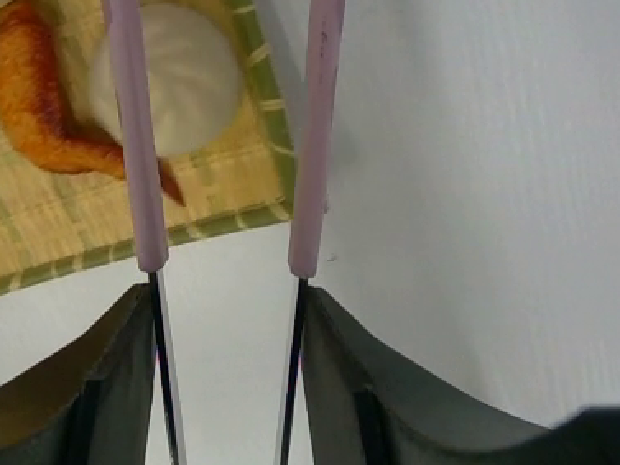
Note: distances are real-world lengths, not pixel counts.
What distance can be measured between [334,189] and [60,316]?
0.159 m

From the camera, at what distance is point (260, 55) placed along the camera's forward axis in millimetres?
252

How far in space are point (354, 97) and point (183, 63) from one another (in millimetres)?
77

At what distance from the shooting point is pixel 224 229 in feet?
0.922

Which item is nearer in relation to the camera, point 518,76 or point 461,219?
point 518,76

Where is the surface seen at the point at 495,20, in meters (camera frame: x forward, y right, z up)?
(0.256, 0.071, 0.082)

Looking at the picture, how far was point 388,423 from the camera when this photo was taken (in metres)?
0.074

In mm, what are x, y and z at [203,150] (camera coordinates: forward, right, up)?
(272, -46, 35)

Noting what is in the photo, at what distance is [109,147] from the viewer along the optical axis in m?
0.266

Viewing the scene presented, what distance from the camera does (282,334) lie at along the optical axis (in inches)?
12.92

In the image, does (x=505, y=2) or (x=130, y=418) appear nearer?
(x=130, y=418)

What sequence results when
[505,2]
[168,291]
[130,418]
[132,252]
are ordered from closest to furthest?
[130,418]
[505,2]
[132,252]
[168,291]

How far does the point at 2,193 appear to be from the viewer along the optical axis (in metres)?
0.289

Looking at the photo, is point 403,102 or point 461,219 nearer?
point 403,102

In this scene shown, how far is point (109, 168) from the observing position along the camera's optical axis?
26.9 centimetres

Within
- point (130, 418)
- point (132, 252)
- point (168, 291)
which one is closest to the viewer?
point (130, 418)

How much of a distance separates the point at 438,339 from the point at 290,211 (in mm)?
112

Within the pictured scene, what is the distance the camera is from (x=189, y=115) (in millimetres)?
234

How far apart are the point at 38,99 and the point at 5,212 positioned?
73mm

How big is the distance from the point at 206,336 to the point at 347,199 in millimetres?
105

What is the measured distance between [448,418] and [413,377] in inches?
0.68

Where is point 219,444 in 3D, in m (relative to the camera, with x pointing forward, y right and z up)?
(0.365, -0.052, -0.120)

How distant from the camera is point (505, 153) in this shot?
28.1cm
